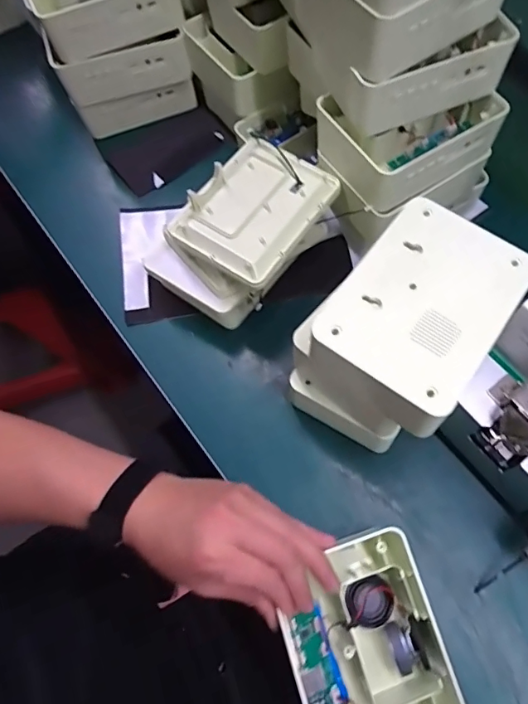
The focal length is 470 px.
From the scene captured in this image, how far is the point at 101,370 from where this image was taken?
1.150m

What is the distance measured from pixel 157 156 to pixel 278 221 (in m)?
0.238

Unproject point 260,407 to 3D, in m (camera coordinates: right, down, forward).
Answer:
(0.001, 0.054, 0.458)

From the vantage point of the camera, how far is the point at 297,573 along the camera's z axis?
0.314m

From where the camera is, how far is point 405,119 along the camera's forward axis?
38.3 centimetres

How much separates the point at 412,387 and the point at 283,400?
0.625 feet

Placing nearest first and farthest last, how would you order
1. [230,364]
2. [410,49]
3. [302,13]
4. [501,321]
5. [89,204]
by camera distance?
[501,321] → [410,49] → [302,13] → [230,364] → [89,204]

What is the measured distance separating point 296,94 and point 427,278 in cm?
33.0

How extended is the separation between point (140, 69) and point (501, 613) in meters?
0.642

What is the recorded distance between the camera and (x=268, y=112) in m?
0.546

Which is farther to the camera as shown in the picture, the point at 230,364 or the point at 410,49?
the point at 230,364

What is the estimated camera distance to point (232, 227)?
41.8cm

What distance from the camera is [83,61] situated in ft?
1.694

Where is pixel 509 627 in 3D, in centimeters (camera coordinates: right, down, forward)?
(20.1, 22.4, 36.2)

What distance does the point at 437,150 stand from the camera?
380mm

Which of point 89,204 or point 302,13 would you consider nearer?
point 302,13

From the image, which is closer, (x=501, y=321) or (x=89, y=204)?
(x=501, y=321)

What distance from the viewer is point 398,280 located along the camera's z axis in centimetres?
30.7

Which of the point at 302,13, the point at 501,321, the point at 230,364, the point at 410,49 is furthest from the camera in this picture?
the point at 230,364

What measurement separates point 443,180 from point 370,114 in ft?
0.327

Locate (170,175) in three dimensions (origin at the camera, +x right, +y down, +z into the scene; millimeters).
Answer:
(-103, -204, 564)

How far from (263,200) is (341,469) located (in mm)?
253

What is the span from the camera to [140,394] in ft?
3.992
